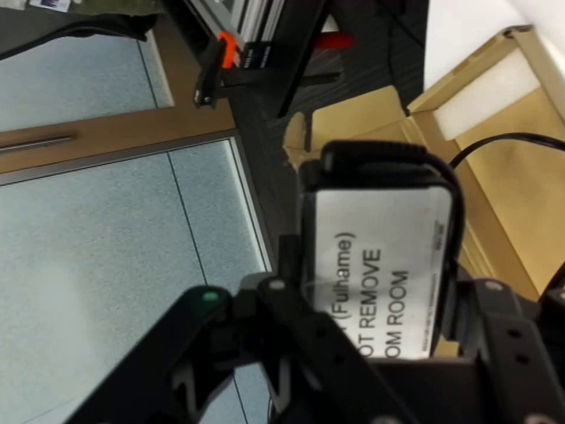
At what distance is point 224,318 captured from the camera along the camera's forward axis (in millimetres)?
113

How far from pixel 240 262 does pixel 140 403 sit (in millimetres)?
2253

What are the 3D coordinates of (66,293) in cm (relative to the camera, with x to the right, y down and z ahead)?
(-95.4, 36.1, 189.5)

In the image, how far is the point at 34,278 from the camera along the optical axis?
183.8cm

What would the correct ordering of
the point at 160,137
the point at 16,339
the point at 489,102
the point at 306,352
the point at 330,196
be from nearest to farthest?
the point at 306,352 < the point at 330,196 < the point at 489,102 < the point at 16,339 < the point at 160,137

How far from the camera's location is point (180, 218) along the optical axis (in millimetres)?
2175

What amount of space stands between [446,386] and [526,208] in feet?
1.265

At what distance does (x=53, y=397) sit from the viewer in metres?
1.845

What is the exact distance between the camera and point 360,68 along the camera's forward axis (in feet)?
4.844

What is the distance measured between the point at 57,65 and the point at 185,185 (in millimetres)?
783

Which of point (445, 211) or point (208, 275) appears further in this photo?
point (208, 275)

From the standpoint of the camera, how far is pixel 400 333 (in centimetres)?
14.3

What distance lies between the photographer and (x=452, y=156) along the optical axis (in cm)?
45.1

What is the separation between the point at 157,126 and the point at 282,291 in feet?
6.967

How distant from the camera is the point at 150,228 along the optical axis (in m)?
2.094

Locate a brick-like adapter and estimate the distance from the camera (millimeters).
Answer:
(382,235), 130 millimeters

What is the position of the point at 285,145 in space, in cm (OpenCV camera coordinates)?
(0.2, -6.0, 38.8)

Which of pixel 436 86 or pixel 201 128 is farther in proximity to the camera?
pixel 201 128
